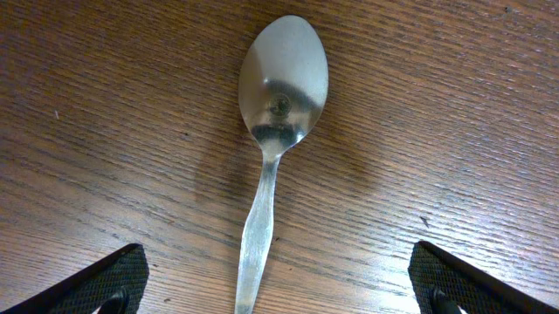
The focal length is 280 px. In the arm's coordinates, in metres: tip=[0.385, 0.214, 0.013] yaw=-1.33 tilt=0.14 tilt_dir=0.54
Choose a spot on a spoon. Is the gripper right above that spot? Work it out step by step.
Spoon: pixel (284, 70)
Going straight down, the gripper lands at: (280, 222)
Offset right in the image ≈ 0.001 m
Offset up in the image ≈ 0.060 m
Image right, in the arm's axes = (cos(yaw), sin(yaw)) = (cos(-1.33), sin(-1.33)) = (0.238, -0.971)
Image up, in the arm's axes = (-sin(yaw), cos(yaw)) = (0.971, 0.238)
Move = offset right · image right + offset up · image up = 0.001 · (0.238, -0.971) + 0.060 · (0.971, 0.238) = (0.058, 0.013) m
Goal = tip + move = (0.385, 0.214) + (0.058, 0.013) = (0.443, 0.227) m
Length of the move = √(0.058² + 0.013²) = 0.059 m
Lined up (within 0.02 m)? 0.059 ≥ 0.02, so no
